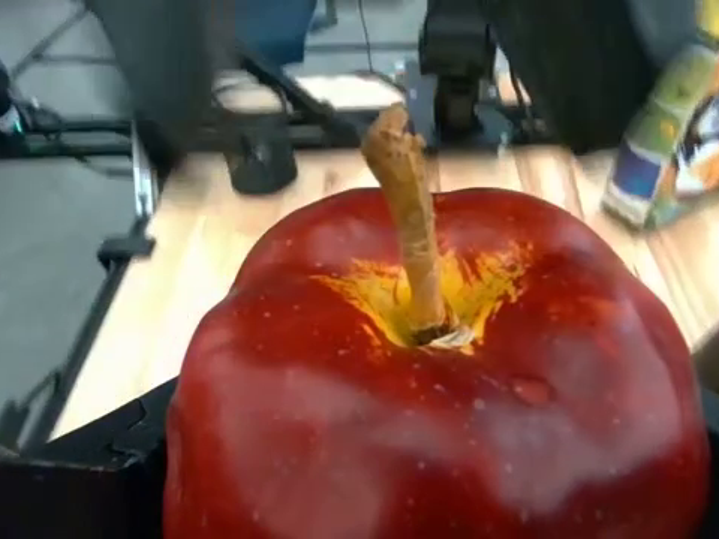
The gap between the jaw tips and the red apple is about 0.052 m.
